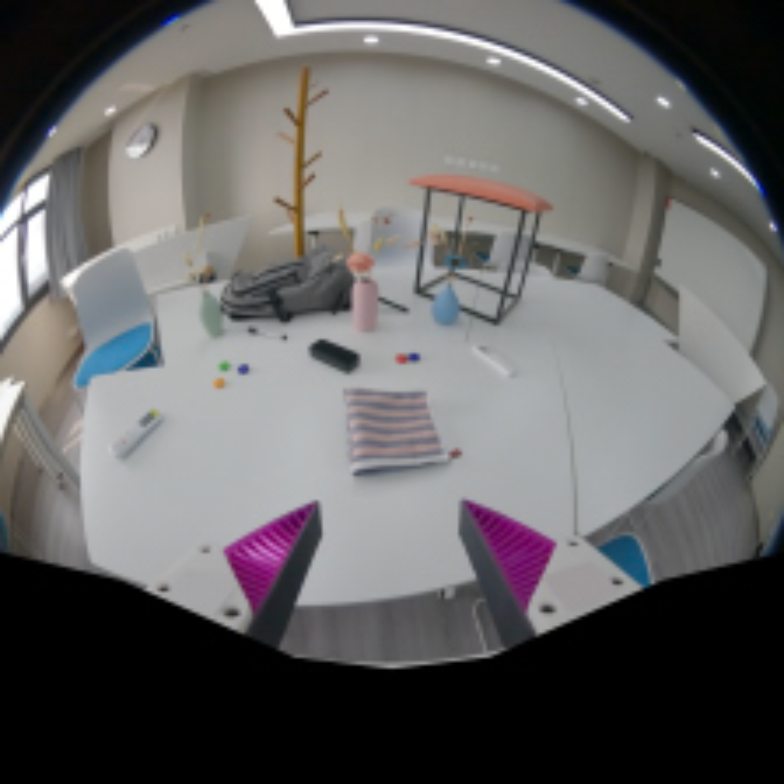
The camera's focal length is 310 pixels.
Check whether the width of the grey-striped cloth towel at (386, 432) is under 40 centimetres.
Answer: yes
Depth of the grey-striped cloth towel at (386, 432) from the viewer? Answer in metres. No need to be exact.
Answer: ~0.58 metres
